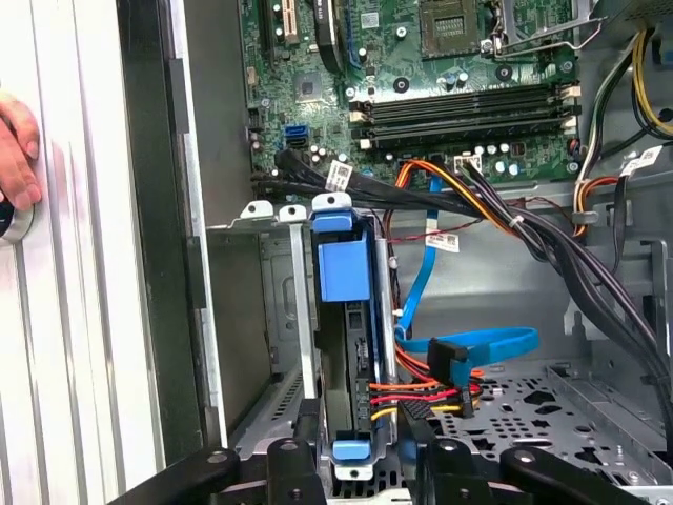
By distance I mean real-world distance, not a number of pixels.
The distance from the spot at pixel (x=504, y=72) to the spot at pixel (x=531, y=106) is 0.03 m.
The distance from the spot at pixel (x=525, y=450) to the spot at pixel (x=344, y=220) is 0.11 m.
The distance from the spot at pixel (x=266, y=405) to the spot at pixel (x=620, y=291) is 0.22 m.
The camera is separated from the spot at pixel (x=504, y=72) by 0.31 m.
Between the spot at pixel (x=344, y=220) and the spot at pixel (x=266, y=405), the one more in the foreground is the spot at pixel (x=344, y=220).
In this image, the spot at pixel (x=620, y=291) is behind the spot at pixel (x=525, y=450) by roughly 0.11 m.
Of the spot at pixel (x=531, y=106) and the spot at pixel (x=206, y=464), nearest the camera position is the spot at pixel (x=206, y=464).
